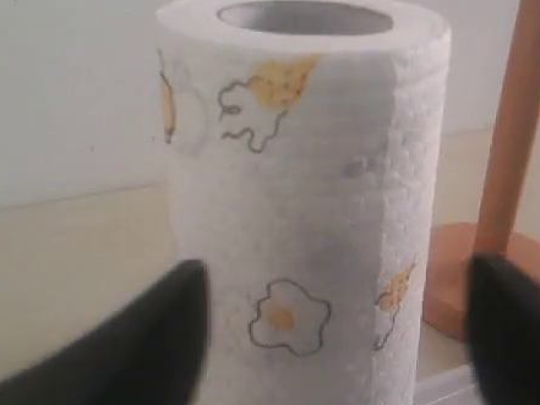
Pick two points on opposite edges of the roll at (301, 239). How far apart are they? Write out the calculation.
True size ≈ 7.3 cm
Edge pixels: (175, 239), (429, 239)
Size in pixels = 429 − 175 = 254 px
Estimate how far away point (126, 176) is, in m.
0.562
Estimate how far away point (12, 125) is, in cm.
50.2
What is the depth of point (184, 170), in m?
0.159
